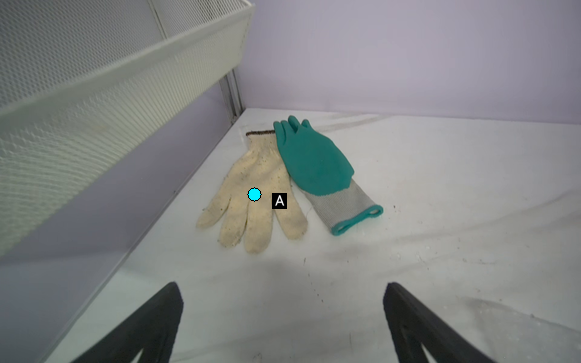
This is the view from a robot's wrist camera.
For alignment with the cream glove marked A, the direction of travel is left.
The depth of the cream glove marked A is 27.4 cm.
